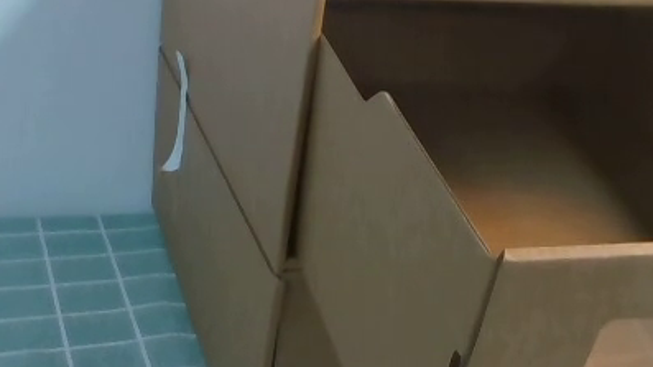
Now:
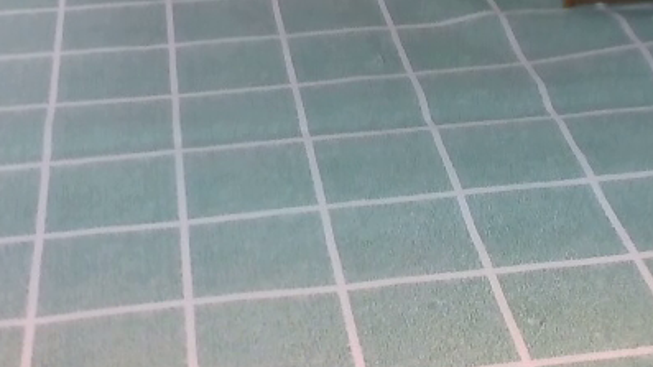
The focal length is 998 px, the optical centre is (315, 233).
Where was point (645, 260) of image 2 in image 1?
out of view
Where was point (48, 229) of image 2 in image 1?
out of view
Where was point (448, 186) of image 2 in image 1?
out of view
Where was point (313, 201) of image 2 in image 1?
out of view
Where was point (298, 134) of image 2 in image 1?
out of view
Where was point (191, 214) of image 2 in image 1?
out of view
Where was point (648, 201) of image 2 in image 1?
out of view
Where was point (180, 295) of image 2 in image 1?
out of view
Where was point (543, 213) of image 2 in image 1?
out of view
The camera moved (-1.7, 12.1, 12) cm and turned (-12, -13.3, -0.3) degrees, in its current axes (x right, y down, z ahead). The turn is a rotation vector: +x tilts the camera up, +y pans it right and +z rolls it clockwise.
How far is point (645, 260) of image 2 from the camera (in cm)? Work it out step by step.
Same point in image 1: out of view, so can't triangulate
Depth ≈ 31.1 cm
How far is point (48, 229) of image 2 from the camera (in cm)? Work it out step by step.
Same point in image 1: out of view, so can't triangulate
Depth ≈ 32.8 cm
